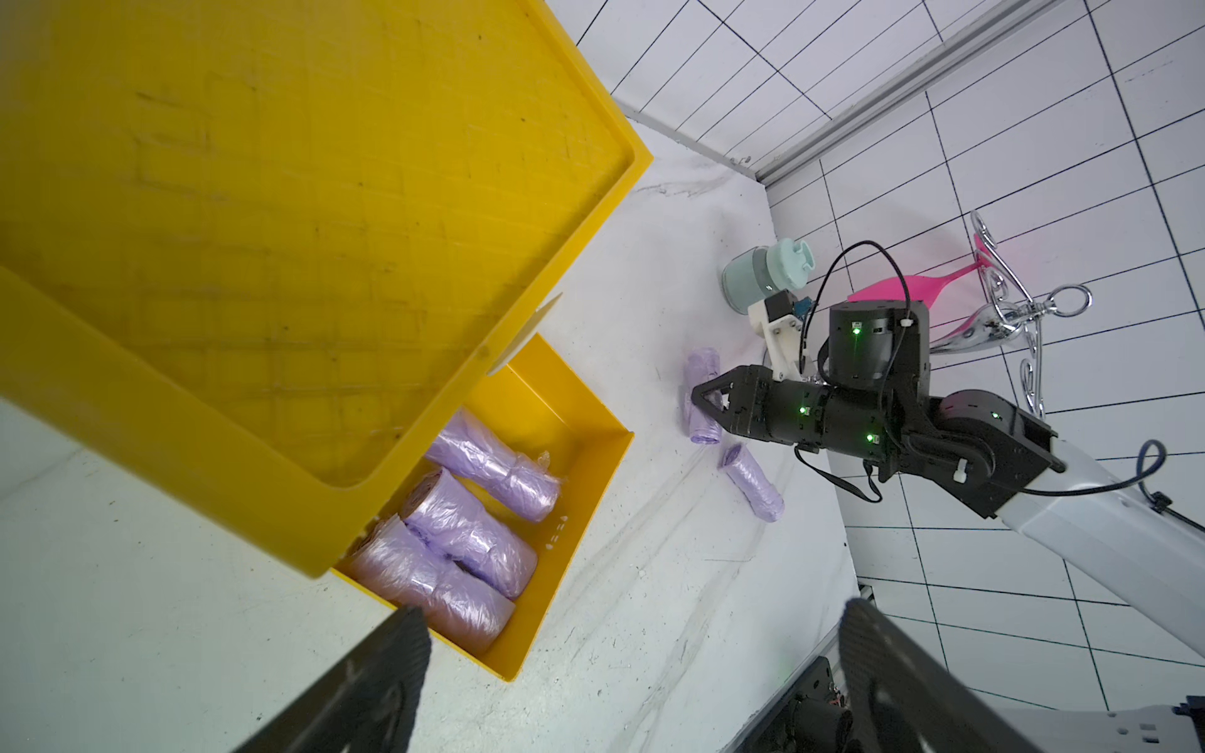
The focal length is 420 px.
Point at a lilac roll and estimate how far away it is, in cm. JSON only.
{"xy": [738, 464], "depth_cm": 50.7}
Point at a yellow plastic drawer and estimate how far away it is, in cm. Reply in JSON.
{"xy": [307, 192], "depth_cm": 10.1}
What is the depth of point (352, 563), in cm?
24.1
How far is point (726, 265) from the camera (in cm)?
61.0
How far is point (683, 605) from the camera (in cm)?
44.1
